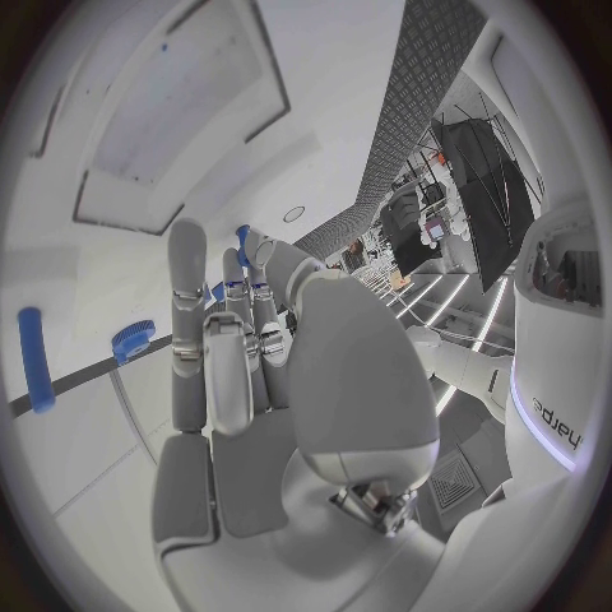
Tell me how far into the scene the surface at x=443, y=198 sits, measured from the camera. Approx. 140.8 centimeters.
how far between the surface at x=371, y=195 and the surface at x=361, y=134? Approx. 16.5 centimeters.
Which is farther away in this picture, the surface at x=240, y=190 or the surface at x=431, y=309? The surface at x=431, y=309.
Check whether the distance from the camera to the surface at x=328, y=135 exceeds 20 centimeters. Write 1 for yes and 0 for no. 0
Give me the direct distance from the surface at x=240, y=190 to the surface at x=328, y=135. Approx. 5.7 centimeters.
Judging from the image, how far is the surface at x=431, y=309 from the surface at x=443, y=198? Approx. 206.4 centimeters.
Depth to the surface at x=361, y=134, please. Approx. 9.2 centimeters.
